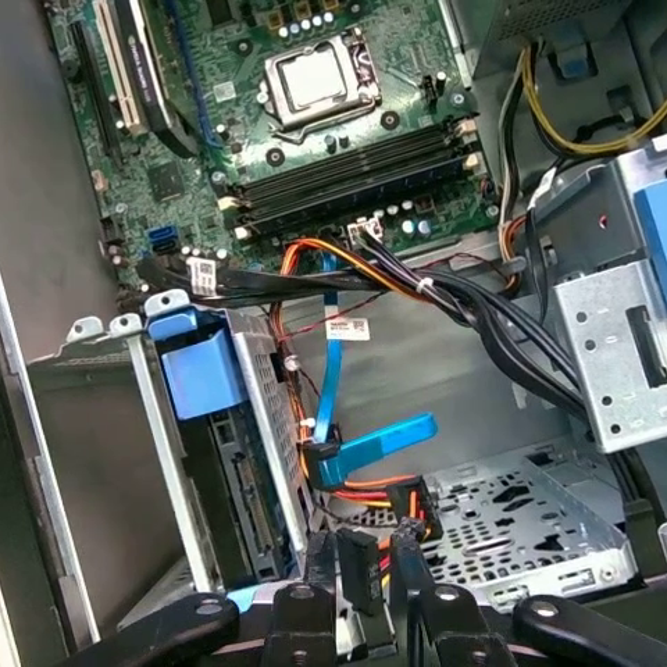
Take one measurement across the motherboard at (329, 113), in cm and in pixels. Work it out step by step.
Physical size ≈ 25.0 cm
Opposite edges: (83, 146), (472, 94)
Apparent size = √((472 − 83)² + (146 − 94)²) = 392 px
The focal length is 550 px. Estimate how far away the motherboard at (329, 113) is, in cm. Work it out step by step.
Depth = focal length × physical size ÷ apparent size = 550 × 25.0 ÷ 392 = 35.1 cm
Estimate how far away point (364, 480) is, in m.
0.357
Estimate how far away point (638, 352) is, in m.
0.188
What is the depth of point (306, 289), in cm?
29.2
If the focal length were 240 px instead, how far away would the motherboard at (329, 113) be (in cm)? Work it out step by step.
Depth = focal length × physical size ÷ apparent size = 240 × 25.0 ÷ 392 = 15.3 cm
